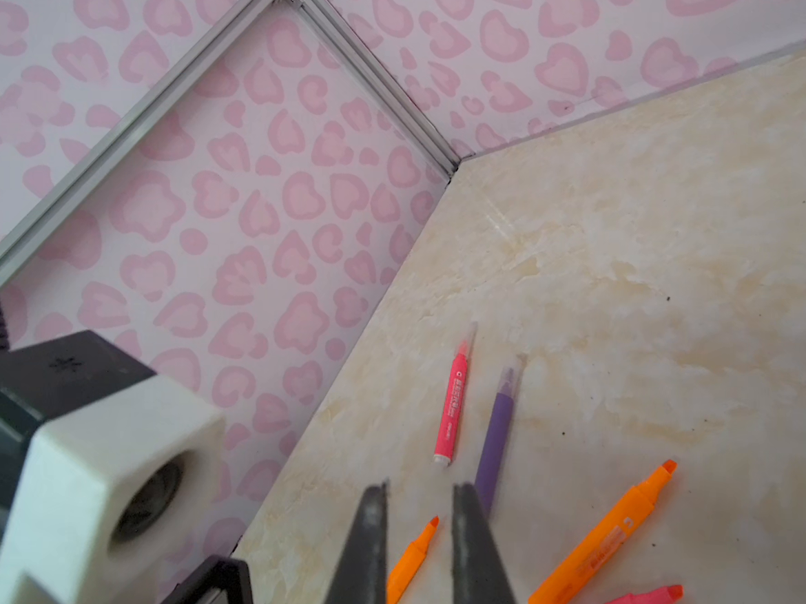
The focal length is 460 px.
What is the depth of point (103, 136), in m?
0.563
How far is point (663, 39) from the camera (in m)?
0.506
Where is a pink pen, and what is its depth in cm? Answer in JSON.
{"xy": [451, 411], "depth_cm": 43.1}
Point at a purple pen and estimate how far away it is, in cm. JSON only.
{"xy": [502, 411], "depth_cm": 38.8}
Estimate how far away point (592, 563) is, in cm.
27.2
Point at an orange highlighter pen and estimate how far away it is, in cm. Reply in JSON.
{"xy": [635, 505], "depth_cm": 27.3}
